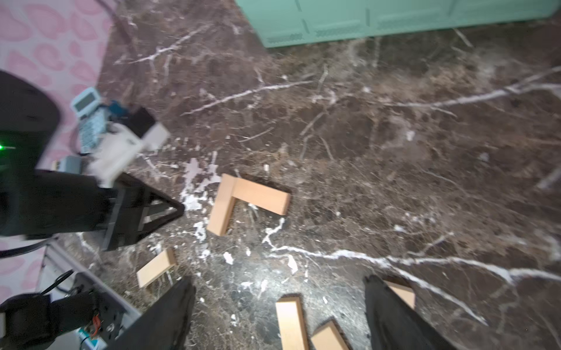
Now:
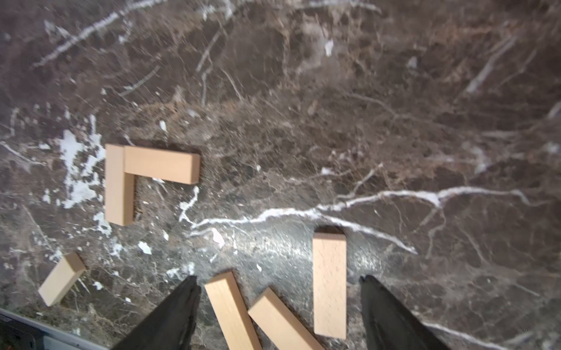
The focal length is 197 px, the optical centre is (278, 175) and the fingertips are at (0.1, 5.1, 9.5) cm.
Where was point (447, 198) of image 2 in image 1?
[520, 278]
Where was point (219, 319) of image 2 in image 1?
[282, 340]
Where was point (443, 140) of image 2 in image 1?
[514, 223]
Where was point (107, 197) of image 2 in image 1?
[213, 211]
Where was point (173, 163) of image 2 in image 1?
[271, 197]
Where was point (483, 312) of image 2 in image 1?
out of view
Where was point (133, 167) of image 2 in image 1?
[239, 194]
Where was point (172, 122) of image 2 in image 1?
[274, 166]
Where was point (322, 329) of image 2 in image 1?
out of view
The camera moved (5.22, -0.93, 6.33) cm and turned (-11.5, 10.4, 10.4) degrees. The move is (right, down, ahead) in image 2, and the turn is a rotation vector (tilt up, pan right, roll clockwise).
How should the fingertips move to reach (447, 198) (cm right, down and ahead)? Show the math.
In image 1: (520, 278)
Lens distortion: small, but non-square pixels can throw off triangulation
Estimated depth ≈ 16.1 cm
Right of the camera = (x − centre x) × depth / focal length = (447 − 278) × 16.1 / 197 = 13.8 cm
Down from the camera = (y − centre y) × depth / focal length = (198 − 175) × 16.1 / 197 = 1.9 cm
From the fingertips = (right, down, depth) − fingertips = (13.8, 1.9, 16.1) − (0.1, 5.1, 9.5) = (13.7, -3.2, 6.6) cm
Would closing now pinch that exact spot? no
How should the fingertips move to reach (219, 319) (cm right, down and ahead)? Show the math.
In image 1: (282, 340)
Lens distortion: small
Without the rotation = (282, 340) rotated by (11.5, -10.4, -10.4) degrees = (271, 282)
Shift in x = 271 − 219 = 52 px
Pixels from centre = 271 − 278 = -7 px
Depth = (focal length × move right − pixels from centre × move ahead) / shift = (197 × 5.22 − (-7) × 6.33) / 52 = (1028.34 − (-44.31)) / 52 = 1072.65 / 52 = 20.6 cm
Right of the camera ≈ -6.2 cm
Down from the camera ≈ 14.2 cm
From the fingertips = (right, down, depth) − fingertips = (-6.2, 14.2, 20.6) − (0.1, 5.1, 9.5) = (-6.3, 9.1, 11.1) cm
Would closing now pinch that exact spot? no
